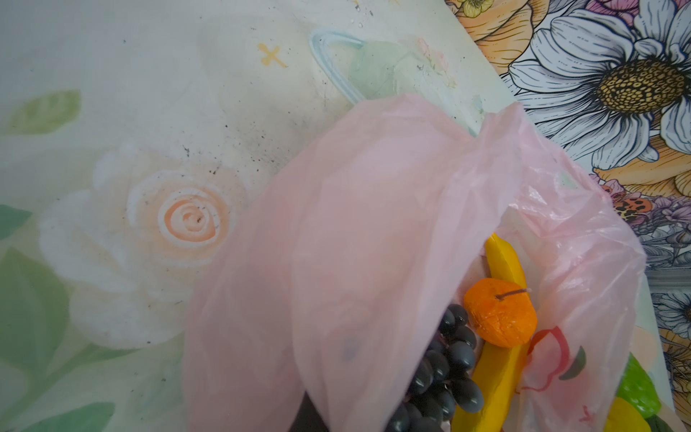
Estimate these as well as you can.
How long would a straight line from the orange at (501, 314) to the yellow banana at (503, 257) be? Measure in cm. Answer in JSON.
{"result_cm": 6.2}
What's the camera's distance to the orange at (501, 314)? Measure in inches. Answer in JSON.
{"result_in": 8.1}
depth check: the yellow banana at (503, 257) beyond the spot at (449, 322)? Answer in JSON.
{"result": true}
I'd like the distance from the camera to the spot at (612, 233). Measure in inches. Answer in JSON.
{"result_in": 8.9}
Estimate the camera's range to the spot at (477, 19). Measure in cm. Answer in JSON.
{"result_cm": 39.1}
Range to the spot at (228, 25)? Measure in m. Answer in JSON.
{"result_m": 0.179}
